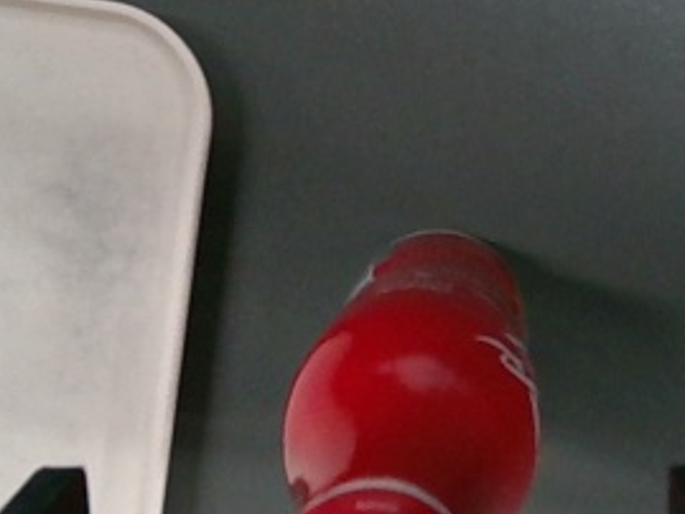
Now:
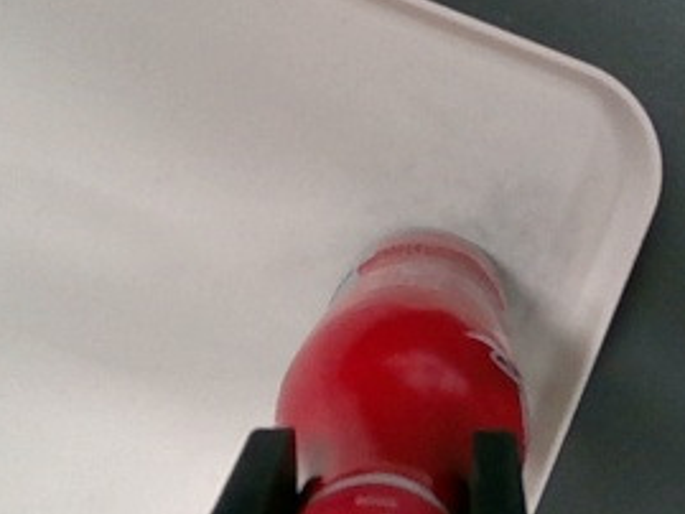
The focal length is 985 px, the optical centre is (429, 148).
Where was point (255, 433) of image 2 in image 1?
on the gripper
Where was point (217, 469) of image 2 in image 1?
out of view
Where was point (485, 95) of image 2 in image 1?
[34, 55]
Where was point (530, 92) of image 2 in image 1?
[78, 41]
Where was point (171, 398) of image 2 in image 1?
out of view
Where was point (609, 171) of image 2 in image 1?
[174, 100]
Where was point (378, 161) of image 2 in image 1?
out of view
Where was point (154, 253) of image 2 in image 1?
out of view
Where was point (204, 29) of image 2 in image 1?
out of view
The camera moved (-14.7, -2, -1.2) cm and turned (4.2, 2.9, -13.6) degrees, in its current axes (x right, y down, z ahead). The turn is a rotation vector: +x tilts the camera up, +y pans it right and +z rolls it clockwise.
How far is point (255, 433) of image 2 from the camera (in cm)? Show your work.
Same point in image 1: it moves with the camera, so can't triangulate
Depth by eye ≈ 14.7 cm
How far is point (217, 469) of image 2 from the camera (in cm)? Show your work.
Same point in image 1: out of view, so can't triangulate
Depth by eye ≈ 30.7 cm
